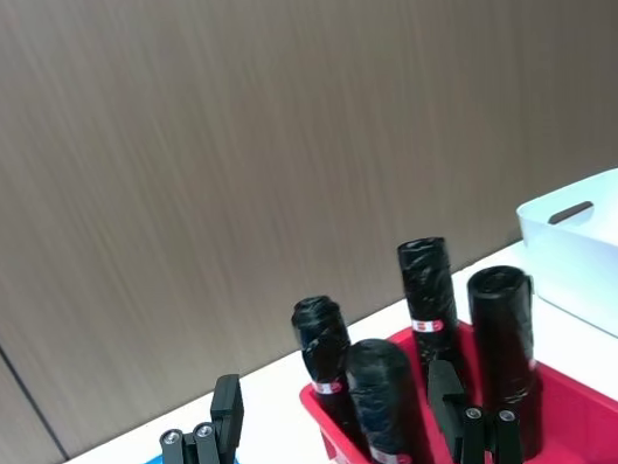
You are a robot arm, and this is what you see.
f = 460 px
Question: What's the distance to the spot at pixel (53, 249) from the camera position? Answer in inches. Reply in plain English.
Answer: The z-distance from the camera to the spot at pixel (53, 249) is 18.3 in.

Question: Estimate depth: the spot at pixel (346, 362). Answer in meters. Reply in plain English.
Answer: In this image, the depth of the spot at pixel (346, 362) is roughly 0.292 m.

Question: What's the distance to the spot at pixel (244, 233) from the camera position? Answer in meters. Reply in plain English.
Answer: The range from the camera to the spot at pixel (244, 233) is 0.544 m.

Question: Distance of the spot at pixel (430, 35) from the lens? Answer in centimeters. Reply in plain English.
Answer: The range from the camera to the spot at pixel (430, 35) is 58.0 cm.

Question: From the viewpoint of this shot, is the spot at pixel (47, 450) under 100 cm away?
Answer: Yes

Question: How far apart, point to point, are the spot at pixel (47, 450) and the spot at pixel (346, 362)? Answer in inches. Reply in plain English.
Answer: The spot at pixel (346, 362) lies at a distance from the spot at pixel (47, 450) of about 16.2 in.

